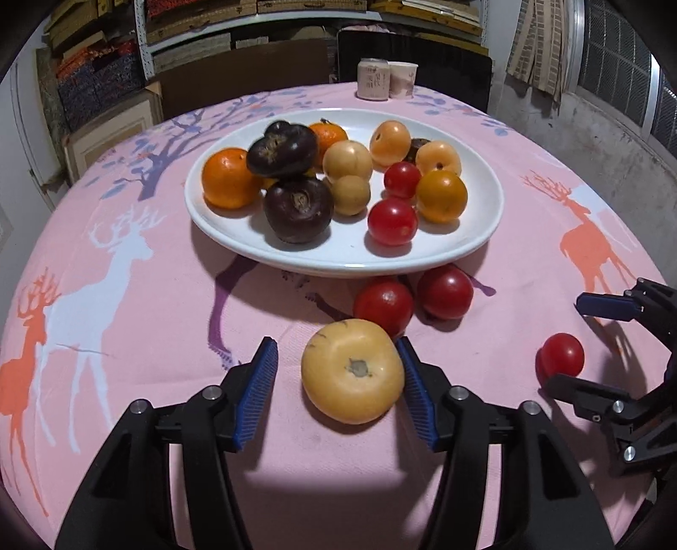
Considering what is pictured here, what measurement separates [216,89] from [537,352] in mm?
1388

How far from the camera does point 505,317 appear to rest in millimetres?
137

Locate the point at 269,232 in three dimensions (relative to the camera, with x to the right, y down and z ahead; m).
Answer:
(-0.043, -0.030, 0.166)

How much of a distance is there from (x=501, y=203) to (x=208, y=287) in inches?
8.02

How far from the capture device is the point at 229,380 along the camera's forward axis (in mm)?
85

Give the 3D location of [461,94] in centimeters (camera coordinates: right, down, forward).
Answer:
(76.1, -110.1, 113.1)

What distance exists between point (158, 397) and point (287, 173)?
0.144 meters

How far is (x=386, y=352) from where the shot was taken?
0.098 meters

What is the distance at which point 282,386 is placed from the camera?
11.6 cm

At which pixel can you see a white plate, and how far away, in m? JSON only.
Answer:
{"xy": [482, 237], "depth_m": 0.127}

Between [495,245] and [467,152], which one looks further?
[467,152]

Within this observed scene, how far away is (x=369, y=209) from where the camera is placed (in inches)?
7.32

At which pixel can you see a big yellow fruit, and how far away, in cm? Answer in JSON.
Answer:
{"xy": [352, 377], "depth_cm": 9.1}

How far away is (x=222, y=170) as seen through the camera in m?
0.153

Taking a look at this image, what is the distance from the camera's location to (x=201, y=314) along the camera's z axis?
0.139 m

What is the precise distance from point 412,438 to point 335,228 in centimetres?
13.3

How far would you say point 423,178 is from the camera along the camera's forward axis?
0.520ft

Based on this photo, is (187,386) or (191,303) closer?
(187,386)
